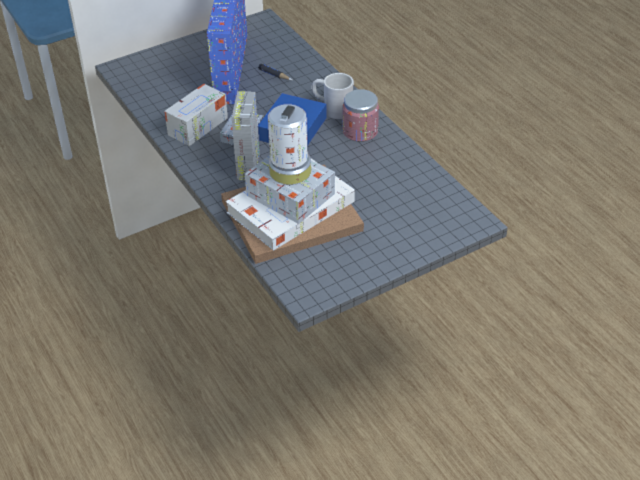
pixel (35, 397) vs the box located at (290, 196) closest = box located at (290, 196)
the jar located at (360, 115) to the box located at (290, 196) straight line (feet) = 1
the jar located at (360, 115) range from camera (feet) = 8
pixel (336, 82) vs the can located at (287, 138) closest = can located at (287, 138)
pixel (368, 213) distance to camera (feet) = 7
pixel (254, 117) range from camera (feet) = 7
